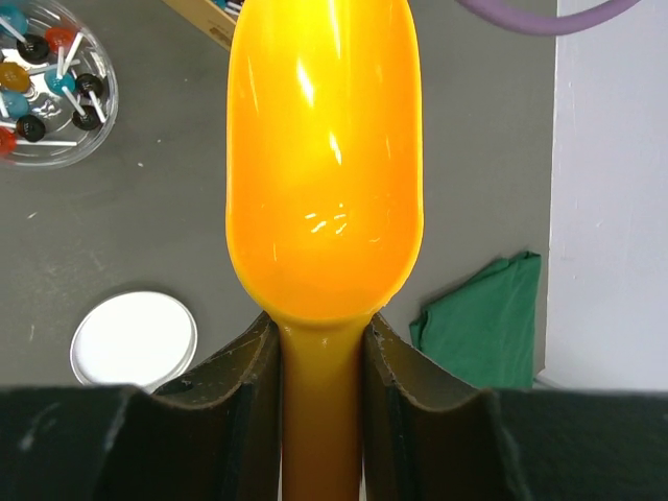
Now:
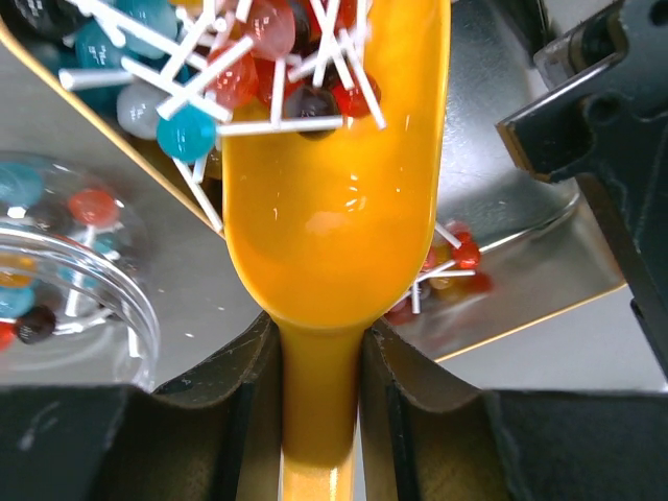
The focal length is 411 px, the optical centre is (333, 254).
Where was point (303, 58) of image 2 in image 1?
out of view
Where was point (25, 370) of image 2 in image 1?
[22, 186]
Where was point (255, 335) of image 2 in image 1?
on the gripper
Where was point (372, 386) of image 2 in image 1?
on the gripper
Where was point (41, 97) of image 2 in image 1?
out of view
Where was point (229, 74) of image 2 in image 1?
out of view
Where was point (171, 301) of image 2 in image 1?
[123, 128]
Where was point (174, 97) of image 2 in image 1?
out of view
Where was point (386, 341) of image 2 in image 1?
on the gripper
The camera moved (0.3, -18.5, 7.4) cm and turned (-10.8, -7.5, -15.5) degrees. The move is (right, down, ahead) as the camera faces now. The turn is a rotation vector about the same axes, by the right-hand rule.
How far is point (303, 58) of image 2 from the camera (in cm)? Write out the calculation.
In image 1: out of view, so can't triangulate
Estimated depth ≈ 12.1 cm
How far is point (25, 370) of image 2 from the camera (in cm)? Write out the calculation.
In image 1: (22, 186)
Lens distortion: small
Without the rotation = (22, 186) rotated by (10.8, 7.5, 15.5) degrees = (120, 39)
Shift in y = 39 − 370 = -331 px
Pixels from centre = 39 − 254 = -215 px
Depth = (focal length × move down − pixels from centre × move ahead) ÷ shift = (411 × (-18.5) − (-215) × 7.4) ÷ (-331) = (-7603.5 − (-1591)) ÷ (-331) = -6012.5 ÷ (-331) = 18.2 cm
